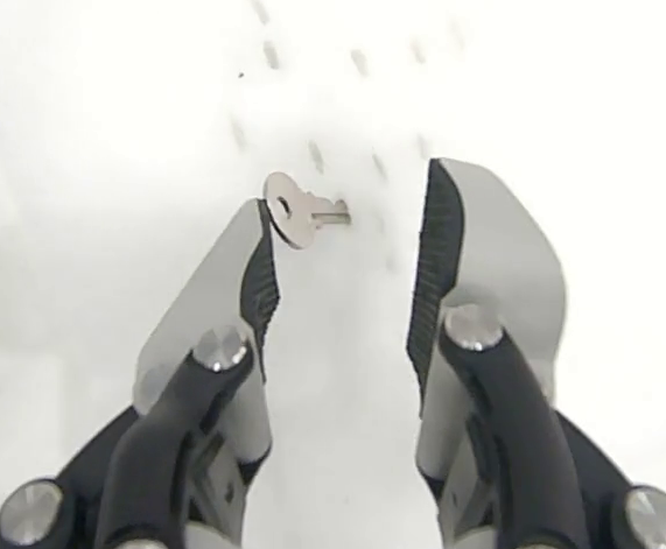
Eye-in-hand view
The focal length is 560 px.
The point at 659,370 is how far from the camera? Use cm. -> 17.0
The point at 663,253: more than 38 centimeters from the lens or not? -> No.
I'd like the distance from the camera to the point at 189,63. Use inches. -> 5.4
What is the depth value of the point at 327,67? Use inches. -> 5.7
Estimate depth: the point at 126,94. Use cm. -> 13.7
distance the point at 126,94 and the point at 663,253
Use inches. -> 6.2
